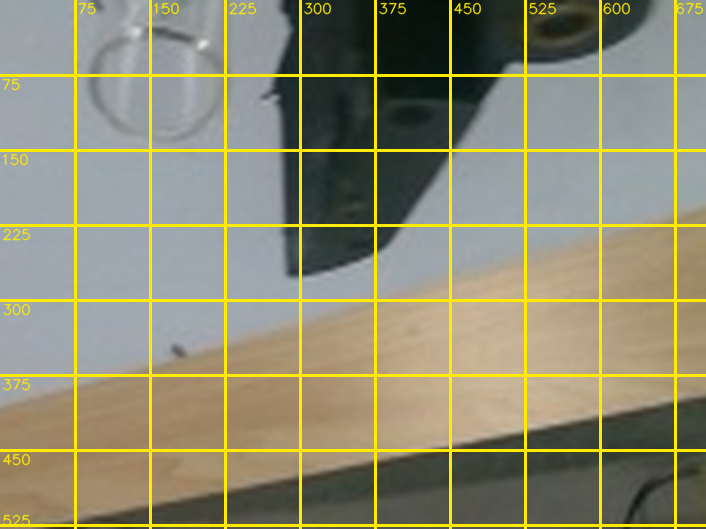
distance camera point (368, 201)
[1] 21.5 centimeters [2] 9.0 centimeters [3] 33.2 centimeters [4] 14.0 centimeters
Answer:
[2] 9.0 centimeters
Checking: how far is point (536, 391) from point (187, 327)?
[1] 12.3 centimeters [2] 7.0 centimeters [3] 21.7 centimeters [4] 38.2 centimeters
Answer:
[1] 12.3 centimeters
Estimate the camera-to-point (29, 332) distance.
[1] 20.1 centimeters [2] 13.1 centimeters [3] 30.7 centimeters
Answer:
[3] 30.7 centimeters
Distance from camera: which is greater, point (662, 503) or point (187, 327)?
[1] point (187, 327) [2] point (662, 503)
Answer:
[2] point (662, 503)
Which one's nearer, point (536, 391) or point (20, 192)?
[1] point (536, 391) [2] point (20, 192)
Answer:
[2] point (20, 192)
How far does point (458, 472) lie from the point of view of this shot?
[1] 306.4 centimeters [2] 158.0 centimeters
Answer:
[2] 158.0 centimeters
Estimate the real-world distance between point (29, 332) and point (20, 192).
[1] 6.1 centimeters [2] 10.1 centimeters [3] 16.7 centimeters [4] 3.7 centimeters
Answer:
[1] 6.1 centimeters
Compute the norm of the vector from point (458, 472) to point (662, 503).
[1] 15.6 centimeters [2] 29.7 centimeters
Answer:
[2] 29.7 centimeters
